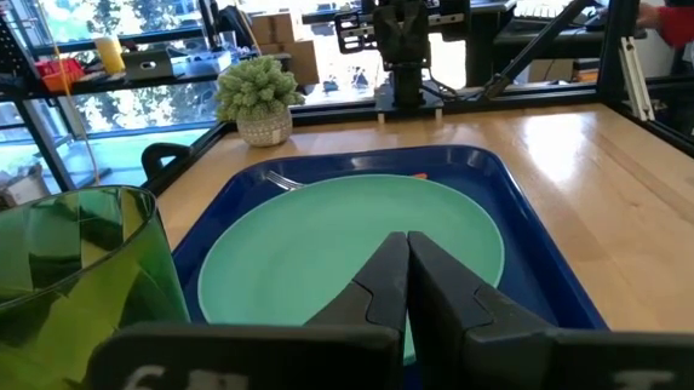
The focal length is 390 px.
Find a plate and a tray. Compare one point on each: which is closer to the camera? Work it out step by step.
Plate: pixel (287, 256), depth ≈ 36.9 cm
Tray: pixel (540, 285), depth ≈ 33.2 cm
Comparison: 33.2 < 36.9
Closer to the camera: tray
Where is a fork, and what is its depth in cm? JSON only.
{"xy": [280, 181], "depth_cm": 53.2}
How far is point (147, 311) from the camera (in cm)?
15.7
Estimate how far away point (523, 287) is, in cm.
33.2
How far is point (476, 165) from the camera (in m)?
0.524
